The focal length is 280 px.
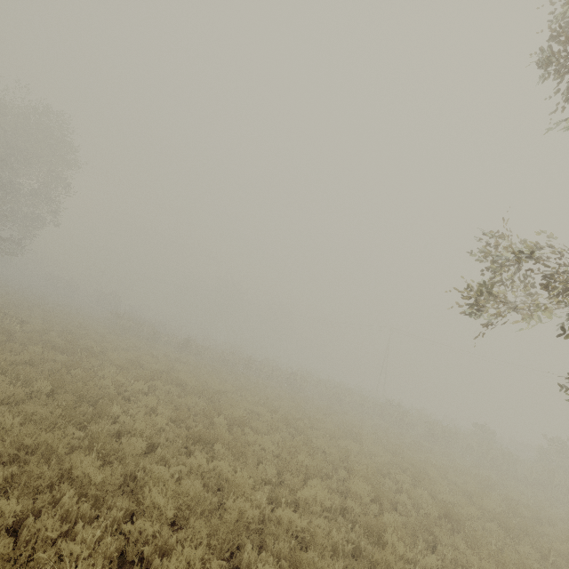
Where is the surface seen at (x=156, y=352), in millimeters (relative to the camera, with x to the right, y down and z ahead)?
(-9480, 5054, 21141)

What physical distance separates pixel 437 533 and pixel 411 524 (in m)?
0.61

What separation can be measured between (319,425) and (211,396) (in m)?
5.54

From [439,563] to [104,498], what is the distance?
642 cm

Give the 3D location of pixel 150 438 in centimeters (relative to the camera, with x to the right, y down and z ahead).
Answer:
(-323, 372, 687)

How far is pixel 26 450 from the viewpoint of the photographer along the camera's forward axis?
494 cm

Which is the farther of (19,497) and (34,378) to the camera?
(34,378)

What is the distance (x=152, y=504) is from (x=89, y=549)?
1.00 meters

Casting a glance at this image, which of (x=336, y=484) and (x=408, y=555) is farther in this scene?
(x=336, y=484)

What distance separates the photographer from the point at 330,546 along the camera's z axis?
5395 mm

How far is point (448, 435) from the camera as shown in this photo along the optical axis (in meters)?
19.9

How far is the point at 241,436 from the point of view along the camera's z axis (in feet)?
29.0

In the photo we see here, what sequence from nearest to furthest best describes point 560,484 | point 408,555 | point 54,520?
1. point 54,520
2. point 408,555
3. point 560,484

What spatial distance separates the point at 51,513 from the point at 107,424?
3521mm

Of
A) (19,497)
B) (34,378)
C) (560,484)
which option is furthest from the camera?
(560,484)

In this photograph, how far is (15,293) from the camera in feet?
87.0

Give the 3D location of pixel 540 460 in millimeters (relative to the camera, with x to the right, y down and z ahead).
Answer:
(18600, 12778, 20703)

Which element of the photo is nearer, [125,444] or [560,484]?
[125,444]

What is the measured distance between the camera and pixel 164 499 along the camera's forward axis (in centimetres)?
455

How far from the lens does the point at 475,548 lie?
265 inches

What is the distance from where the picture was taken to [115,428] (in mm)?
7164
